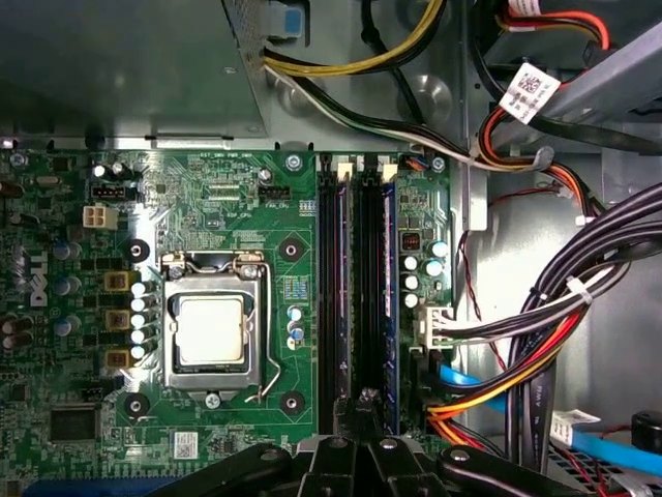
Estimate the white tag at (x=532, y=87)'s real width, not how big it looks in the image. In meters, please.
Roughly 0.013 meters.

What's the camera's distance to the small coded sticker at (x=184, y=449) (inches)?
Roughly 7.8 inches.

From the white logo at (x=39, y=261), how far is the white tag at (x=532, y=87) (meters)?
Roughly 0.223 meters.

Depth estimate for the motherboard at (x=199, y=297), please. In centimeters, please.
Roughly 19.4 centimeters.

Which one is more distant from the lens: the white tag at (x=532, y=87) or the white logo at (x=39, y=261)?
The white logo.

